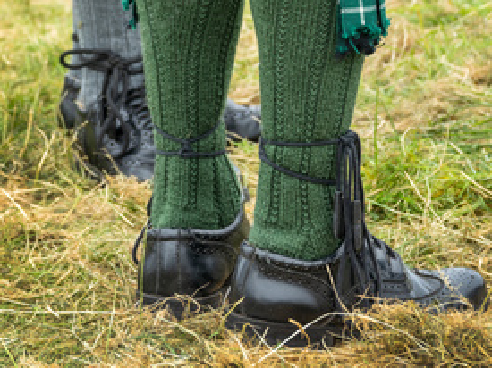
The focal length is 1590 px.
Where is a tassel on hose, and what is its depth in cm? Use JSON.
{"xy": [360, 20], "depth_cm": 150.3}
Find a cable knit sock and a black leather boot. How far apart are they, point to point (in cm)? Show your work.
Cable knit sock: pixel (306, 41), depth ≈ 153.6 cm
Black leather boot: pixel (339, 276), depth ≈ 158.2 cm
Gap across the image ≈ 23.8 cm
Depth gap = 158.2 - 153.6 = 4.6 cm
Distance = sqrt(gap across the image^2 + depth gap^2) = sqrt(23.8^2 + 4.6^2) = 24.2 cm
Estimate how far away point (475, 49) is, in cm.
229.2
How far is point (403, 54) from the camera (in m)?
2.349
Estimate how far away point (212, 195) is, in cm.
167.4
